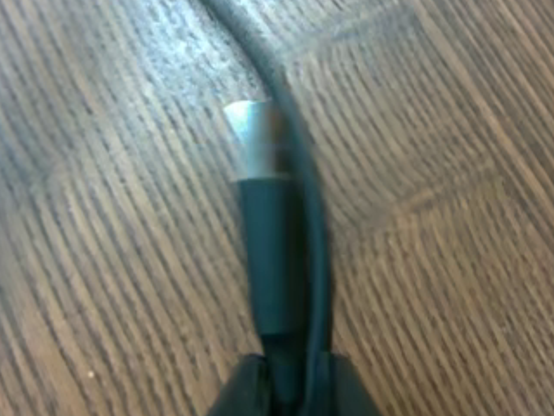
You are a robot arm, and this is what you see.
Relative to the camera, the point at 511,382 sits at a depth of 0.099m.
In this image, the depth of the point at 487,247 is roughly 0.102m.
Seen from the camera, the point at 109,318 lies at a depth of 0.104m.
